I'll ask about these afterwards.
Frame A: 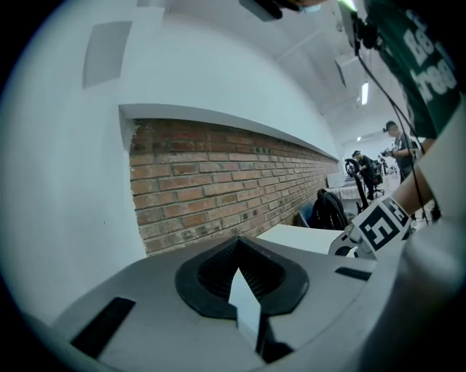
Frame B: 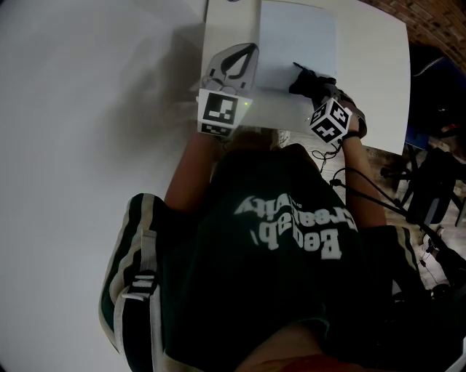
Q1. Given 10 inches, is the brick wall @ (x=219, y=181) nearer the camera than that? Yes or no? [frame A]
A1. no

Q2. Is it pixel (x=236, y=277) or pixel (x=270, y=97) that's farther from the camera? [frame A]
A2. pixel (x=270, y=97)

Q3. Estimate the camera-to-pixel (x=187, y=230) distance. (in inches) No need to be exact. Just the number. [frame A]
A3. 17

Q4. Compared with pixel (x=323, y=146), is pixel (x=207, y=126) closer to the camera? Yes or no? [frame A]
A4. yes

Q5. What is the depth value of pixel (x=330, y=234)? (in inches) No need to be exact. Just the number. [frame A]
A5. 17

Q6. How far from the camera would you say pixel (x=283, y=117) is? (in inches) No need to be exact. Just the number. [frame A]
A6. 31

